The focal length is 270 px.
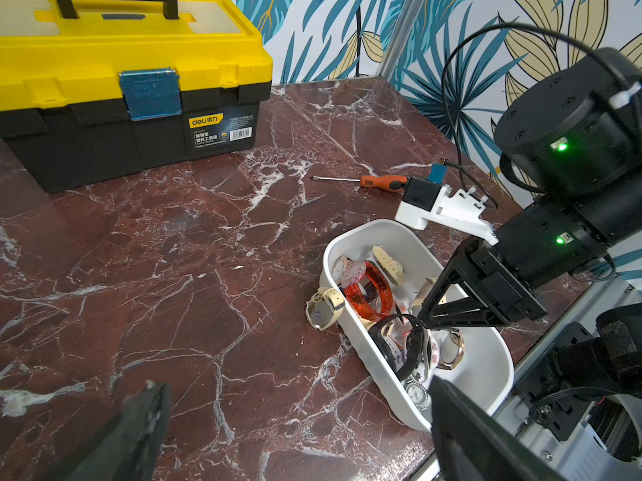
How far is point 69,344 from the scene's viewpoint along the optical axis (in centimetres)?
26.9

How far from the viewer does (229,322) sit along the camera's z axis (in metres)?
0.331

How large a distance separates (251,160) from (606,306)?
71.1 cm

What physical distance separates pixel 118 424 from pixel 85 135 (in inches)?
15.29

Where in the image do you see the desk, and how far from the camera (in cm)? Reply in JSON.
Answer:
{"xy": [163, 249], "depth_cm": 35.5}

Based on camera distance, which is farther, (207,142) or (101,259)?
(207,142)

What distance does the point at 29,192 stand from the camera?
0.341 m

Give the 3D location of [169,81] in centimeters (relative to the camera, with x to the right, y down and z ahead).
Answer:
(-19.2, -18.8, 32.4)

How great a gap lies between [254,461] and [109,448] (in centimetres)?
26.3

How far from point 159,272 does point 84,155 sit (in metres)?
0.180

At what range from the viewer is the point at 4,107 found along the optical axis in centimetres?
24.5

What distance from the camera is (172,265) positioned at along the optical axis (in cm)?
34.7

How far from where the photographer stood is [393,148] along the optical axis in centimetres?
64.8

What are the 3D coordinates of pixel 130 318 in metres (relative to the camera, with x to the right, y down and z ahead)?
(-0.226, 0.087, 0.300)

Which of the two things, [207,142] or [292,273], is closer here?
[292,273]

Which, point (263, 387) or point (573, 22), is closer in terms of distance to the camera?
point (263, 387)

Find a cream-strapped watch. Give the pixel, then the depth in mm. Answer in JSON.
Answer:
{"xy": [324, 305], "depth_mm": 323}

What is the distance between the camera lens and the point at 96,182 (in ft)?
1.240

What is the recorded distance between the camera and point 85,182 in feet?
1.197
